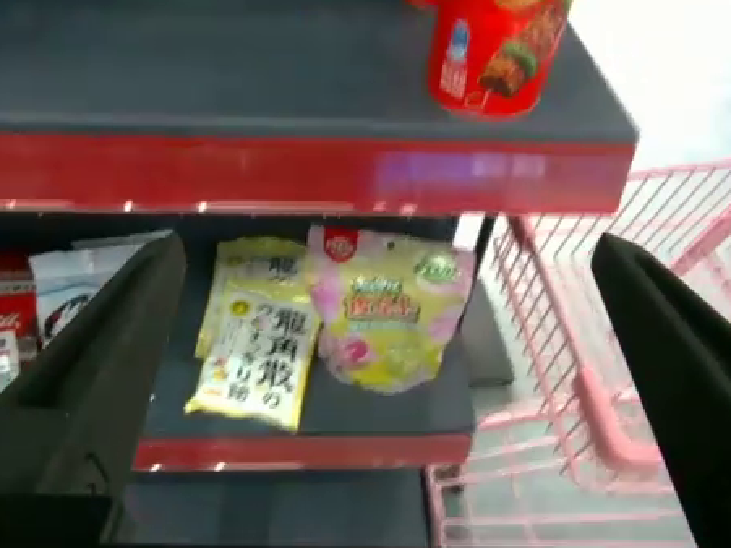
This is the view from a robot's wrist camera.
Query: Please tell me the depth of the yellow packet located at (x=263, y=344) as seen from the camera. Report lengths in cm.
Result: 64.1 cm.
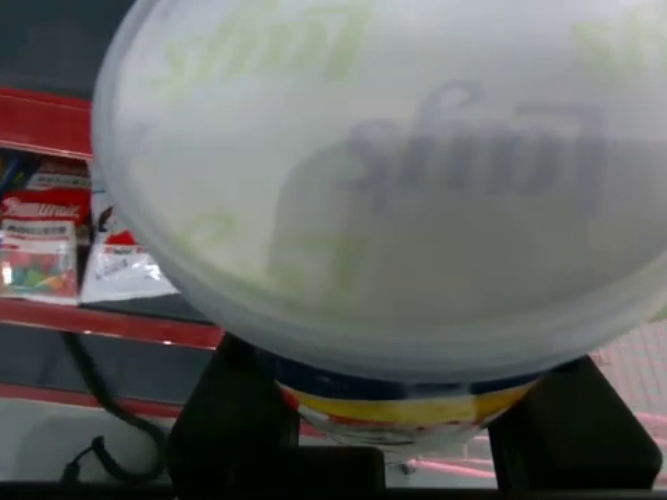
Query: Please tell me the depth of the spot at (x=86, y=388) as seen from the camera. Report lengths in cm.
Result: 98.5 cm.
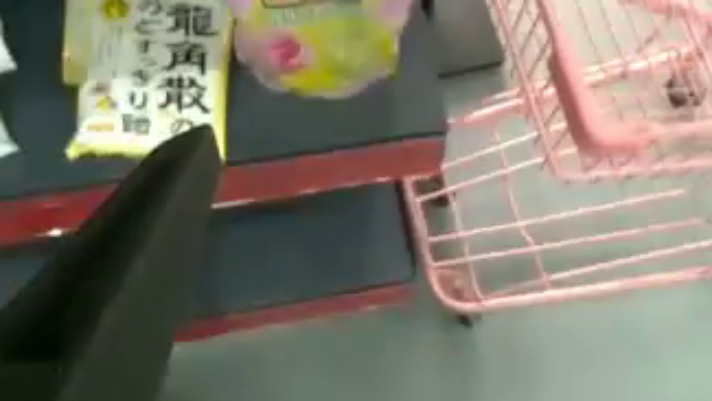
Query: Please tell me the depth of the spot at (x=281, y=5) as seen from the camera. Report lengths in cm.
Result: 57.8 cm.
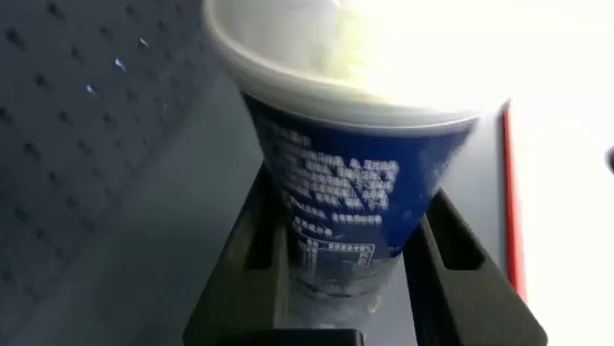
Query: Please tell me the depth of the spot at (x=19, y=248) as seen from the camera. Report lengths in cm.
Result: 21.0 cm.
